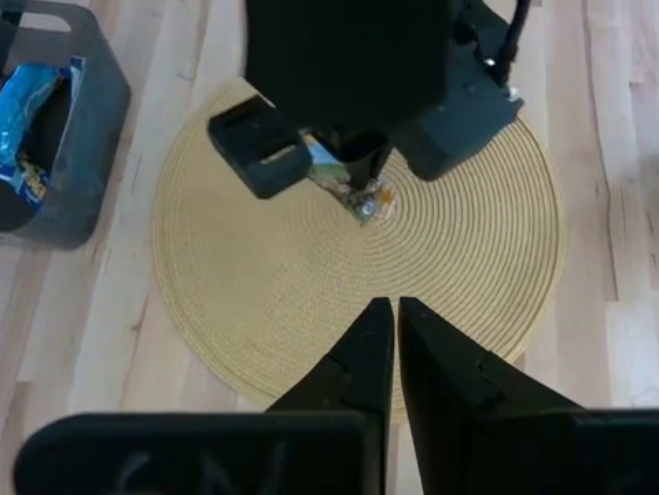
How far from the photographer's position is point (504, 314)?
37.2 centimetres

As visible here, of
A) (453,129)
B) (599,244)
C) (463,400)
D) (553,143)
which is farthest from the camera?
(553,143)

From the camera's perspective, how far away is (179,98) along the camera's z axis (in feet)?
1.440

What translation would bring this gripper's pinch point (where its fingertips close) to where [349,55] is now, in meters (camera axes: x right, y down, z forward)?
(-0.012, -0.074, 0.022)

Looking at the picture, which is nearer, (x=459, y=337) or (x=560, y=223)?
(x=459, y=337)

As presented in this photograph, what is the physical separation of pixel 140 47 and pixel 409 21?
0.420 meters

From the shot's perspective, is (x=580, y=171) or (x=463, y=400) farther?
(x=580, y=171)

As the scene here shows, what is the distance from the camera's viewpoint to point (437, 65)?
0.422ft

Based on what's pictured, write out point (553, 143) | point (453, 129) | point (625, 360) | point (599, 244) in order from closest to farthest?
point (453, 129)
point (625, 360)
point (599, 244)
point (553, 143)

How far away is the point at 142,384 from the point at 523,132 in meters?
0.405

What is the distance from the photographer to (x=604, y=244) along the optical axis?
1.271ft

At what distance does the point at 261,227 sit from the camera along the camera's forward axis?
400 mm

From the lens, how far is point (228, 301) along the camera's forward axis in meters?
0.383

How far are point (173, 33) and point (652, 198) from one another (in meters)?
0.496

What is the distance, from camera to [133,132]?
0.430 m

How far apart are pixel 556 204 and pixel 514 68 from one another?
151mm

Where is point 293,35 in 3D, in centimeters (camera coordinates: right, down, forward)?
(-1.0, -6.1, 12.8)

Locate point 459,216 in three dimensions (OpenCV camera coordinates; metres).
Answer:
(0.118, -0.028, 0.397)

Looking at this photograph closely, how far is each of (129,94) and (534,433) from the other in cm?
47.7

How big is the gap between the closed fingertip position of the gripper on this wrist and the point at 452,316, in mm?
281

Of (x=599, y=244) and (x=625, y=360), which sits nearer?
(x=625, y=360)

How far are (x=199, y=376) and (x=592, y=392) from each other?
1.056 feet

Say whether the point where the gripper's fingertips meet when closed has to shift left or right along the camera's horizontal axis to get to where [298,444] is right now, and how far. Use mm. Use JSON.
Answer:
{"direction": "left", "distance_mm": 21}

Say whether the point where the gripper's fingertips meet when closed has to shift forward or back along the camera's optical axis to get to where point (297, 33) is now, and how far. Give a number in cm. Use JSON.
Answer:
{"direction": "forward", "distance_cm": 2.0}

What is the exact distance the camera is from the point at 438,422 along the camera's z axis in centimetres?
7.2

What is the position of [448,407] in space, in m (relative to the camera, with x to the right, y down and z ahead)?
(0.018, 0.024, 0.067)

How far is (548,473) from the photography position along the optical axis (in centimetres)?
3.9
